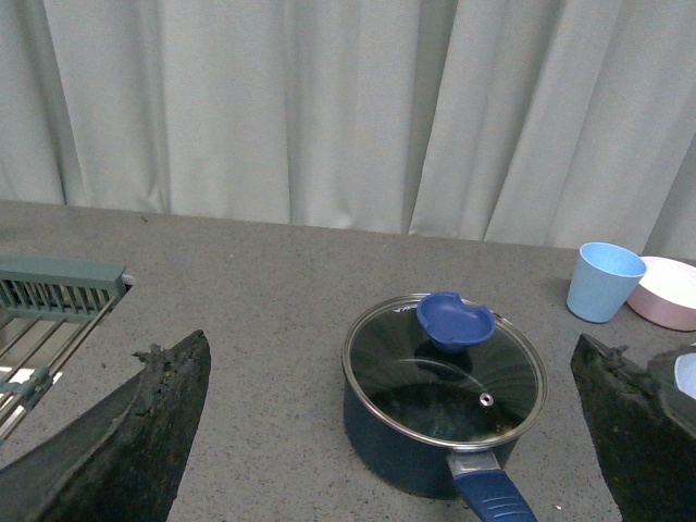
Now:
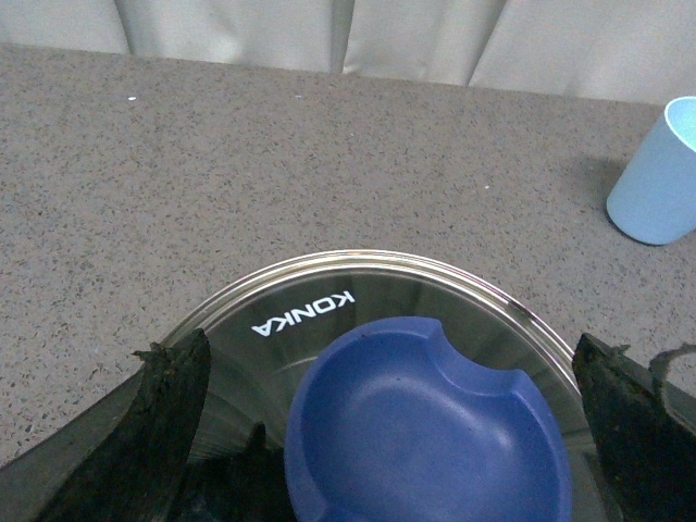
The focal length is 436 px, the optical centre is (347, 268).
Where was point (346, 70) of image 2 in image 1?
[410, 232]
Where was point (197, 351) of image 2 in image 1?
on the gripper
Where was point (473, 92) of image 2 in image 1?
[486, 244]
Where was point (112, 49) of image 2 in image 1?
[282, 222]
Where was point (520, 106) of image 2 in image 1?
[515, 251]
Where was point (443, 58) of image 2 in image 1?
[466, 226]
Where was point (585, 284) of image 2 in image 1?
[552, 339]
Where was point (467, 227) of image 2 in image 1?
hidden
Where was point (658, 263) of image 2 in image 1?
[598, 332]
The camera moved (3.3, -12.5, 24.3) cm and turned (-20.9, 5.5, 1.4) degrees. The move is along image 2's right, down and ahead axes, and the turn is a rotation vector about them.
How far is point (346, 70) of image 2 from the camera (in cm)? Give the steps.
Match in image 1: (410, 232)
Lens distortion: small
Corrected for the turn = (410, 232) rotated by (20.9, -5.5, -1.4) degrees = (369, 59)
Parallax in x = 369 − 346 = 23 px
Pixels from centre = 369 − 347 = 22 px
Depth = (focal length × move right − pixels from centre × move ahead) ÷ parallax = (436 × 3.3 − 22 × 24.3) ÷ 23 = (1438.8 − 534.6) ÷ 23 = 904.2 ÷ 23 = 39.3 cm
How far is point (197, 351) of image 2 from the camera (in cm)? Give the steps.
Match in image 1: it moves with the camera, so can't triangulate
Estimated depth ≈ 9.1 cm
